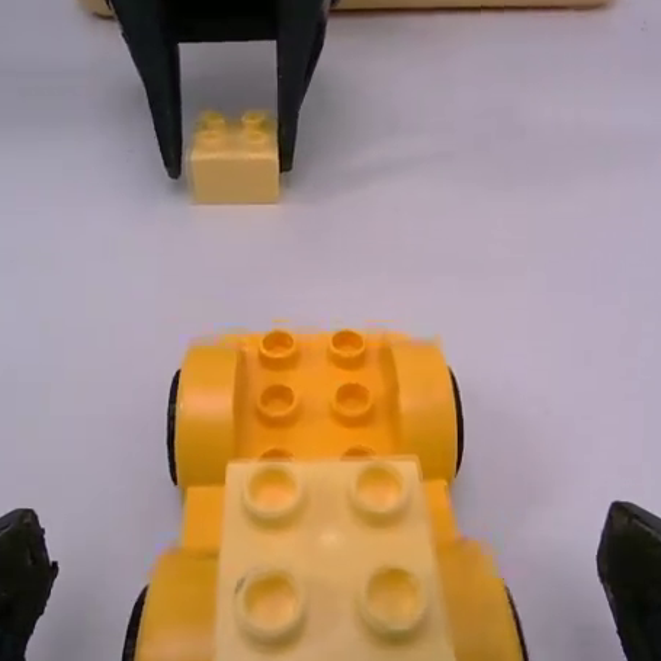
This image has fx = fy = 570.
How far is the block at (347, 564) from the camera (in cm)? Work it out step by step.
True size ~ 3.1 cm
Endpoints: (220, 564), (436, 564)
Size in pixels = 436 - 220 = 216 px
Depth = focal length * true size / size in pixels = 570 * 3.1 / 216 = 8.2 cm
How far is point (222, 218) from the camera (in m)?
0.210
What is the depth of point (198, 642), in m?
0.079
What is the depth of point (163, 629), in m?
0.080
